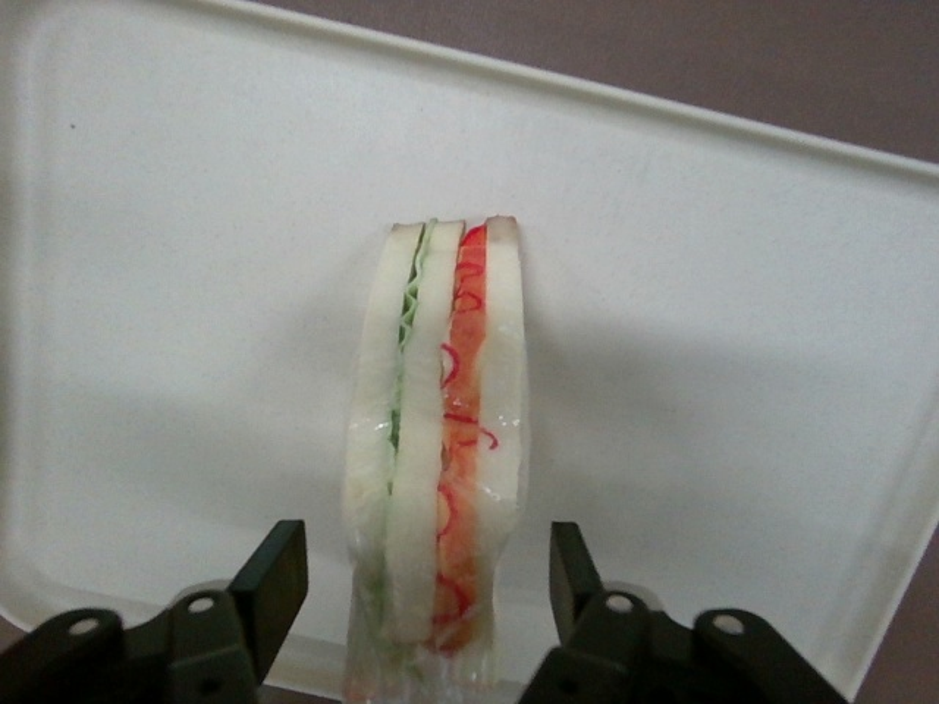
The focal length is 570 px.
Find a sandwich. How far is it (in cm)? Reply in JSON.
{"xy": [442, 426], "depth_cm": 15.3}
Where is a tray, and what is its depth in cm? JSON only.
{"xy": [734, 294], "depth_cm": 21.2}
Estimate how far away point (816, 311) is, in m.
0.212
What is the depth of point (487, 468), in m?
0.148
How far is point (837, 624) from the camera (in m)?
0.243
